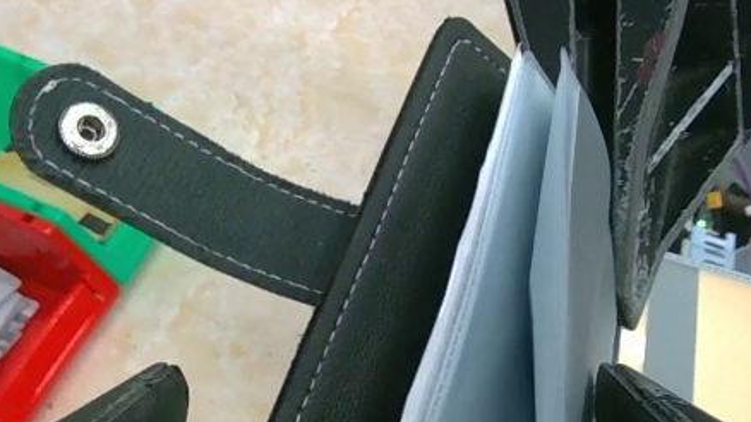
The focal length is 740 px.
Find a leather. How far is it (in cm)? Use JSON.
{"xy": [172, 184], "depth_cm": 12.1}
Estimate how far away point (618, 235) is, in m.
0.16
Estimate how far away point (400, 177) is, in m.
0.13
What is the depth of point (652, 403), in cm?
12.0
